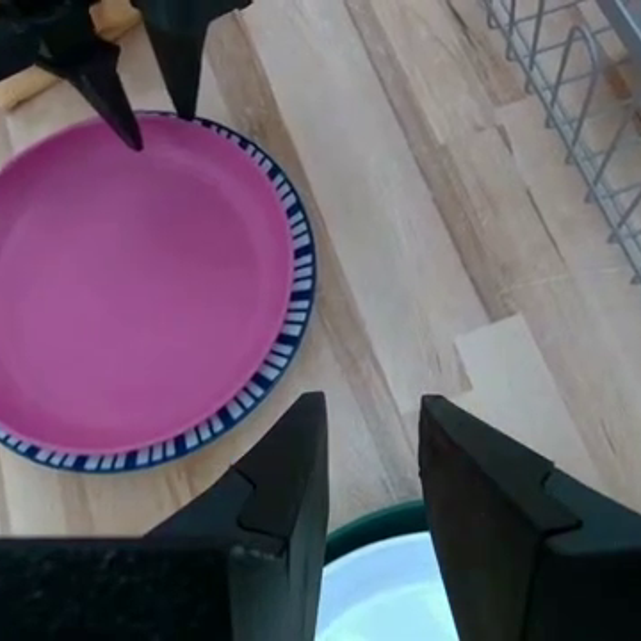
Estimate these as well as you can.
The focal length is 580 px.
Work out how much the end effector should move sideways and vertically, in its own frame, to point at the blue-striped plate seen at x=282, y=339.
Left by 3.4cm and down by 6.0cm

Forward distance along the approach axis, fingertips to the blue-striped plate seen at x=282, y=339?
18.6cm

